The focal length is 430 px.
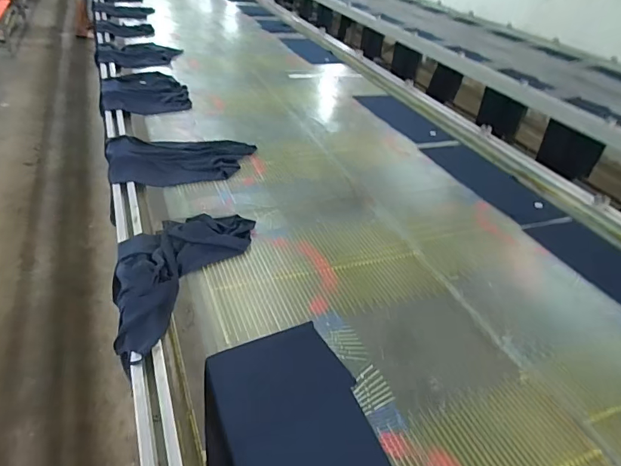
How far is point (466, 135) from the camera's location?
1660mm

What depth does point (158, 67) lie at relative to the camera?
1.893 meters

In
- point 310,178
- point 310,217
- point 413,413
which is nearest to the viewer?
point 413,413

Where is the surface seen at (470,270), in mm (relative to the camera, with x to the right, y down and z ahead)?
(368, 88, 1016)

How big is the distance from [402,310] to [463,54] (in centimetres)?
224.8

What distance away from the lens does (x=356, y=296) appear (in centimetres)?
89.4

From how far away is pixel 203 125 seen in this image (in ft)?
4.883

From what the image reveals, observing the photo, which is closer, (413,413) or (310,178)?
(413,413)

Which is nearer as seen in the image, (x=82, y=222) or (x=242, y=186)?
(x=242, y=186)

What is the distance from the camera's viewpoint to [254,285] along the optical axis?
0.889m

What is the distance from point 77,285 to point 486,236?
1.618 meters

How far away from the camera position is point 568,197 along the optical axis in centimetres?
135.4

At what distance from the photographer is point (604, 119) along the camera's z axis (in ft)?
6.144

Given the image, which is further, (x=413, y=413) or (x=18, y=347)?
(x=18, y=347)

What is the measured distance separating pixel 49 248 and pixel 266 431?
184.3 cm

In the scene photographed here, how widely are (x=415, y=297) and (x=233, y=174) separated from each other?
61.4 cm

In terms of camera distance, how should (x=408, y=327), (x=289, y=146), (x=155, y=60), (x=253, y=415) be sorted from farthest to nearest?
(x=155, y=60) > (x=289, y=146) > (x=408, y=327) > (x=253, y=415)

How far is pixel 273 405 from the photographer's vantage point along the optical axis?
619 millimetres

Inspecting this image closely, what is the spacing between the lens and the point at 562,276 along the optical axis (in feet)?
3.443

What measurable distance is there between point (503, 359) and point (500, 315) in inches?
4.19

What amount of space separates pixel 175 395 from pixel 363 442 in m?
0.296

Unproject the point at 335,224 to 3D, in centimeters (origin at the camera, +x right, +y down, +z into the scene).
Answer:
(6.1, -2.2, 108.5)

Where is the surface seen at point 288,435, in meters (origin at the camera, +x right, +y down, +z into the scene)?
(-0.031, 0.276, 0.584)
